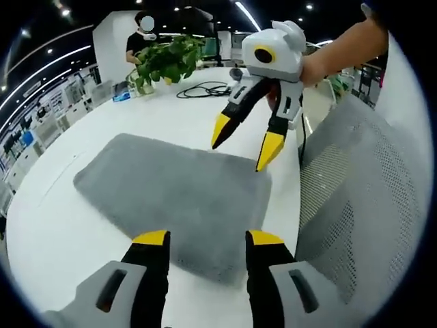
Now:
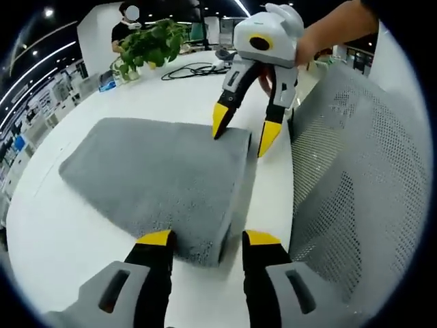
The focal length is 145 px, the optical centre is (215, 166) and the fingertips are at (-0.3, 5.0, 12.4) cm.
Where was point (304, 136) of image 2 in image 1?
[313, 164]
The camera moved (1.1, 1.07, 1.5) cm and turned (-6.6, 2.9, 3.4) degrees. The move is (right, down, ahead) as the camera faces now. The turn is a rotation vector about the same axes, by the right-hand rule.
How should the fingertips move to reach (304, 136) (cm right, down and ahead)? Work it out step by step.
Match in image 1: (313, 164)
Lens distortion: too large to triangulate
Estimated depth ≈ 19.1 cm
Right of the camera ≈ 14.0 cm
Down from the camera ≈ -4.7 cm
Offset = (right, down, depth) - fingertips = (14.0, -4.7, 19.1) - (-0.3, 5.0, 12.4) = (14.3, -9.7, 6.7) cm
If I closed now, would that point be between the fingertips? no
